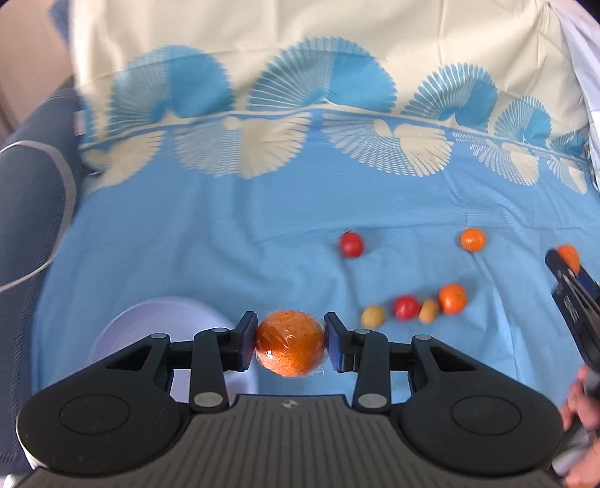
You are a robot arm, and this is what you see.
A gripper closing on the cherry tomato at <351, 244> needs an opening of about 0.031 m.
Weighing the mandarin at <453, 298> against the blue cloth at <224, 233> for camera distance, the nearer is the mandarin.
Of the yellow fruit at <372, 316> and the cherry tomato at <351, 244>, the one with the larger depth is the cherry tomato.
By my estimate, the small orange fruit at <428, 310> is 0.287 m from the camera.
The distance from the camera to the red tomato at <406, 307> comes out to 0.290 m.
